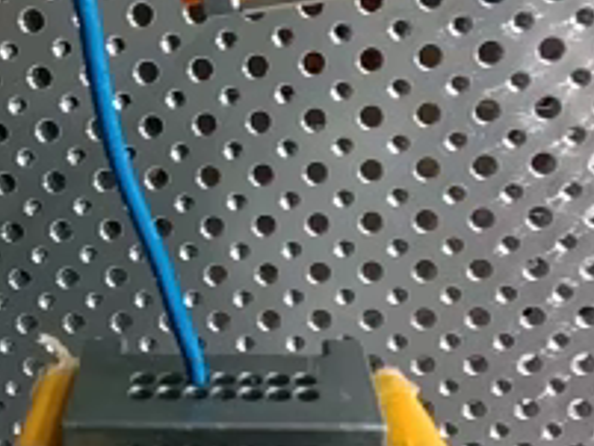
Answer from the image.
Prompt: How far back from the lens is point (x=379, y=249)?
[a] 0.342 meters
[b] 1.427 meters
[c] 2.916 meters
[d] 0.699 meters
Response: a

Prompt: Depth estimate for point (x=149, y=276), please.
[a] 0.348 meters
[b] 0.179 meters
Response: a

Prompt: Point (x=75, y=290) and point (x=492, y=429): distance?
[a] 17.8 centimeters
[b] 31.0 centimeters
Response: a

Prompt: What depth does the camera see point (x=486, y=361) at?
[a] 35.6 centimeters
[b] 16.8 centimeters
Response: a

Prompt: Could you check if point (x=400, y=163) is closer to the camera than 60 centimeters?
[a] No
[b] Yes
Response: b

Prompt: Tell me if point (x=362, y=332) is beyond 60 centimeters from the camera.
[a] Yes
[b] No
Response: b

